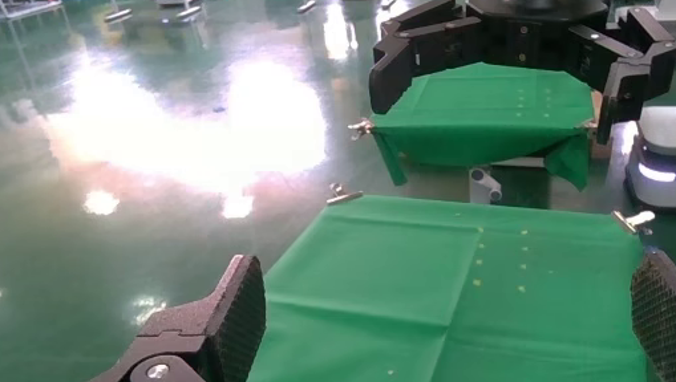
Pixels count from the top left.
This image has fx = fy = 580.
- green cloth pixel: 458,341
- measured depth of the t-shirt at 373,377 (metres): No t-shirt visible.
